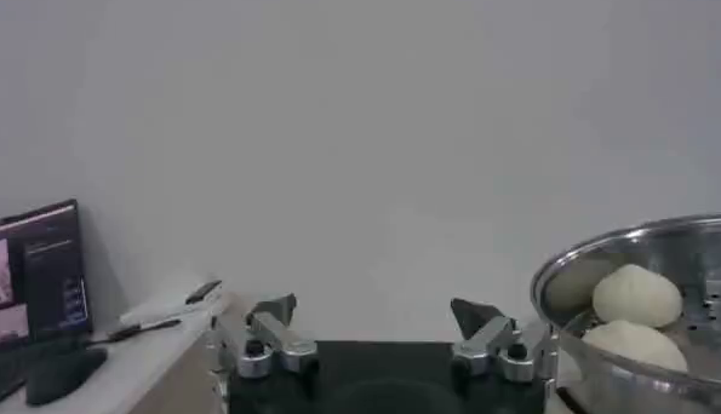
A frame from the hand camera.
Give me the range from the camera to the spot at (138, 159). The spot at (138, 159) sits about 73.6 centimeters away.
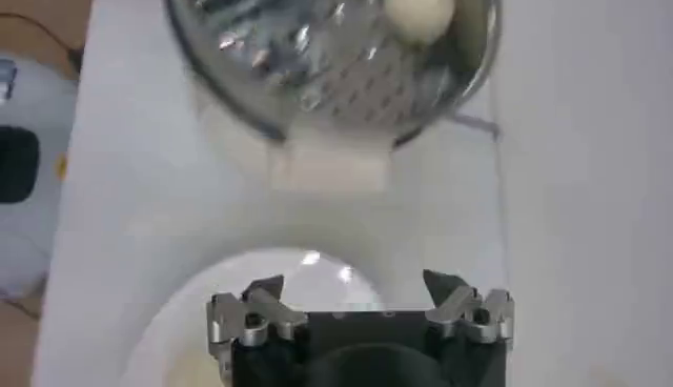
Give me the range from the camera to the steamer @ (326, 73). The steamer @ (326, 73) sits about 32.9 centimeters away.
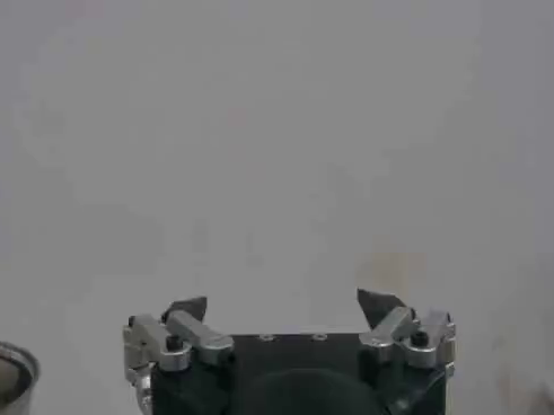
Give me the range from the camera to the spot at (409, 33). The spot at (409, 33) sits about 60.9 centimeters away.
